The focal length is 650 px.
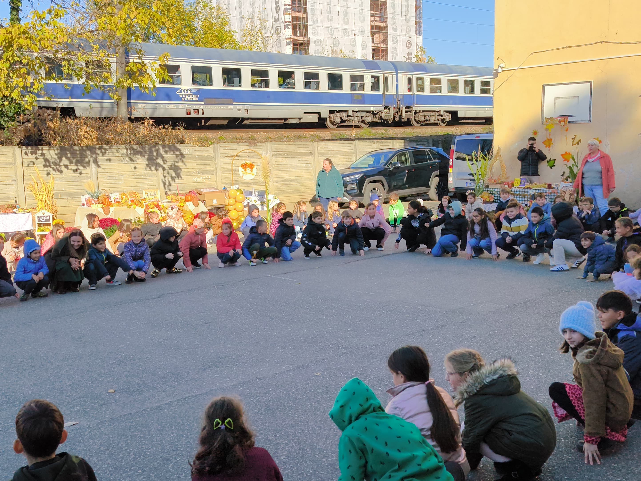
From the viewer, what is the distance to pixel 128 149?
19.0m

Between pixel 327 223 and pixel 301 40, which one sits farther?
pixel 301 40

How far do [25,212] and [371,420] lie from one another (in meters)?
13.1

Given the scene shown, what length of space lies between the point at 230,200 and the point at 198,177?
473cm

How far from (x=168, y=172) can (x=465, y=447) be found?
56.9 ft

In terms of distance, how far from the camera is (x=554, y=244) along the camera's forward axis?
31.7ft

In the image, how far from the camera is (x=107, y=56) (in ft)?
52.9

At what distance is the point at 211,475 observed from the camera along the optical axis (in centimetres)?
273

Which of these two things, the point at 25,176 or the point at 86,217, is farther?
the point at 25,176

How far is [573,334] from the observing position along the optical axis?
3.86 meters

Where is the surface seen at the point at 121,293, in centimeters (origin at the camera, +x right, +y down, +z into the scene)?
(-291, 77, 937)

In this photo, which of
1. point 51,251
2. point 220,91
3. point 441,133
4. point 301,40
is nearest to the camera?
point 51,251

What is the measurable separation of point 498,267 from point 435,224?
183 centimetres

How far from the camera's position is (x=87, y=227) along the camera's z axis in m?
13.1

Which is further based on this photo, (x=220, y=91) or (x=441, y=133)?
(x=441, y=133)

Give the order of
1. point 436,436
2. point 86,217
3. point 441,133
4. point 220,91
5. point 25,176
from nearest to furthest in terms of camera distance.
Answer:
point 436,436 < point 86,217 < point 25,176 < point 220,91 < point 441,133

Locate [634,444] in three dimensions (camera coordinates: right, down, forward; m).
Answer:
(1.93, 1.25, 4.02)

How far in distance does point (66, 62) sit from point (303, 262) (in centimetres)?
835

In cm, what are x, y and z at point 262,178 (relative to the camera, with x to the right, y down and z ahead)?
(-188, -200, 2073)

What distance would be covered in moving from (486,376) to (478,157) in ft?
47.5

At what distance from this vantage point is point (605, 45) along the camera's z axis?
47.4ft

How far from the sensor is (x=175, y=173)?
1987 centimetres

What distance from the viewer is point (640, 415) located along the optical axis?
14.3 ft
